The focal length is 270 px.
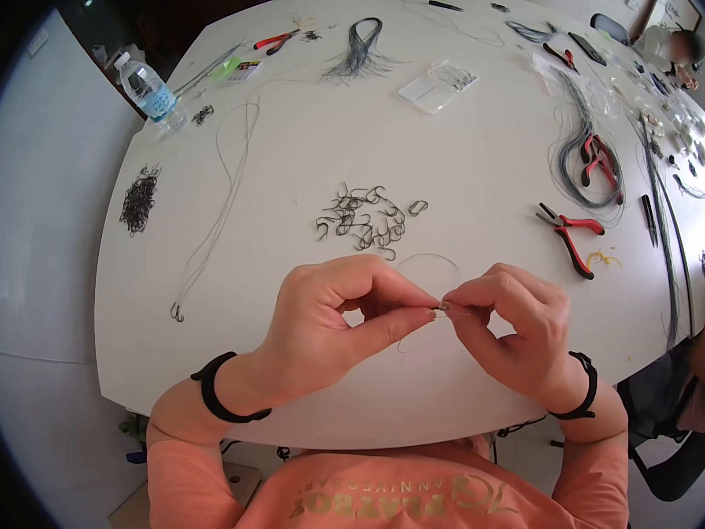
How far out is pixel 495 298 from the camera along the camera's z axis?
0.14m

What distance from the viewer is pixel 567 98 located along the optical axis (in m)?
0.31

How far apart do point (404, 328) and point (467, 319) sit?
0.139ft

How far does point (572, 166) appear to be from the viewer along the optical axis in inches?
11.32

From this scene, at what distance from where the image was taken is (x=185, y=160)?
369mm

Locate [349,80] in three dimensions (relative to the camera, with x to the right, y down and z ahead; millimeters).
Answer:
(-12, -296, 363)

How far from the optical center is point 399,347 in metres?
0.22

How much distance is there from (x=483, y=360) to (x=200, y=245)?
0.36 metres

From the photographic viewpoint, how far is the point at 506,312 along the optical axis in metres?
0.13

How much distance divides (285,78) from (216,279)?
1.175ft

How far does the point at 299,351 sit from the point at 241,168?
0.30 m

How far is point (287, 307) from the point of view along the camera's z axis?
0.15 meters

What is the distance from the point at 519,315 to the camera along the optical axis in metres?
0.13

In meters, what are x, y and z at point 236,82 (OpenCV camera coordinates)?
(-0.244, -0.361, 0.415)

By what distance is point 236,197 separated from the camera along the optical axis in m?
0.34

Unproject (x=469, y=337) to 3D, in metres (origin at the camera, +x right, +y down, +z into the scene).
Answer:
(0.074, 0.048, 0.158)

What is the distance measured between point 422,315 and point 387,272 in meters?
0.03
